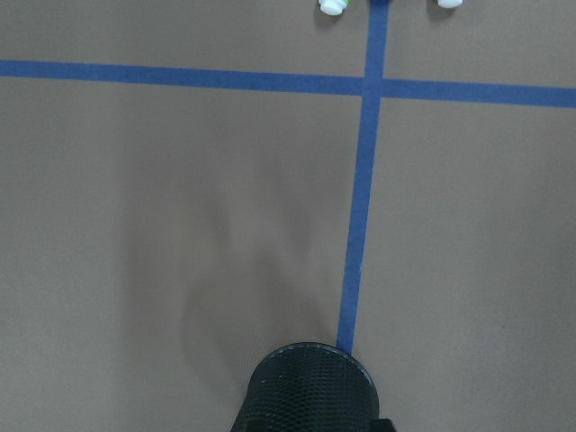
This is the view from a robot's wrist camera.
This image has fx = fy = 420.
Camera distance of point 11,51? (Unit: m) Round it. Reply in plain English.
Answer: 0.26 metres or so.
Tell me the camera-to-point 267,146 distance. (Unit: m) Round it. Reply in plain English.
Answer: The camera is 0.24 metres from point 267,146.
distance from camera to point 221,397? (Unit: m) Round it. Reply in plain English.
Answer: About 0.27 metres from the camera.
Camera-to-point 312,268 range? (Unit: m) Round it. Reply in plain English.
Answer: It's roughly 0.25 metres from the lens.
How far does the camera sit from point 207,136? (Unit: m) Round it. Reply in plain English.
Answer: 0.25 metres, roughly.
